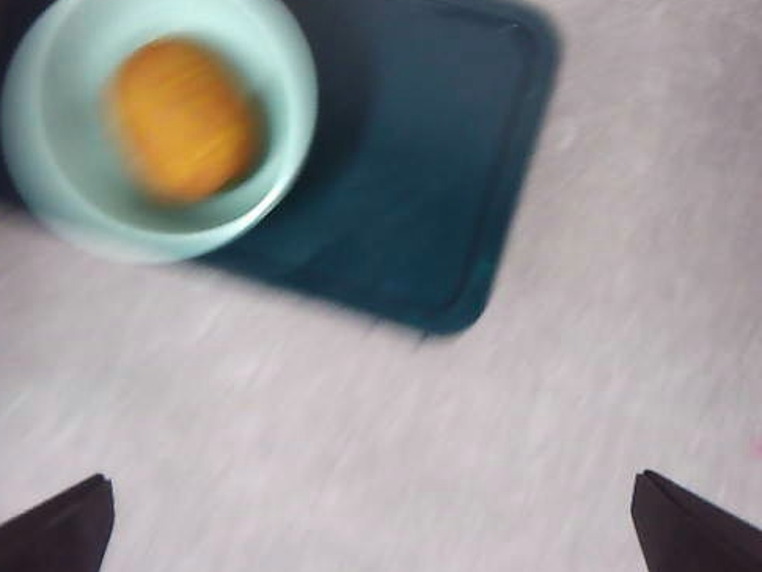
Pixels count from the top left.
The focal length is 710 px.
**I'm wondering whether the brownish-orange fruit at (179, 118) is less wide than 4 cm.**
No.

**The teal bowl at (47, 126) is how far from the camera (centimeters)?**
30.4

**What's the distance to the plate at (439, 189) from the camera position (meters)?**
0.338

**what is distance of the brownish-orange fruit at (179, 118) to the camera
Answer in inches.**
12.0

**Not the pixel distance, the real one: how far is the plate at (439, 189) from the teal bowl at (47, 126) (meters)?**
0.175

